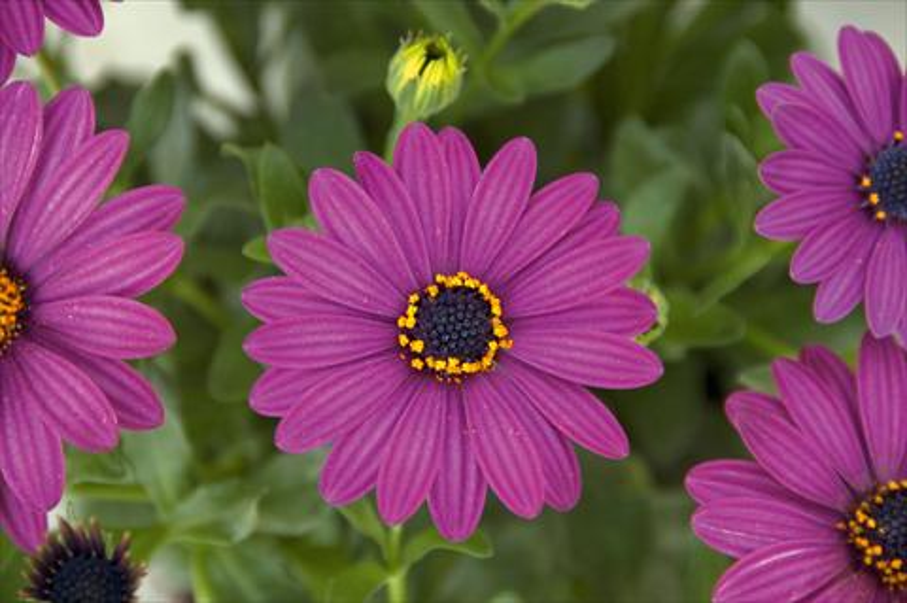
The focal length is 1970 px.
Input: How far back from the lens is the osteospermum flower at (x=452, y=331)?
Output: 28.1 centimetres
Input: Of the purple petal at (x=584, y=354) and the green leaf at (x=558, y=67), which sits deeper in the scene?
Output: the green leaf
